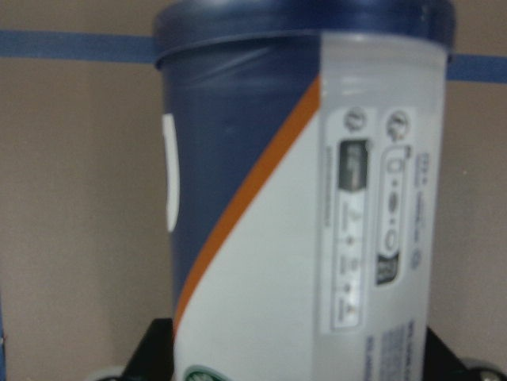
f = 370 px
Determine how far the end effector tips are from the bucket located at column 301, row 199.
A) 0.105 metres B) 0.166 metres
A
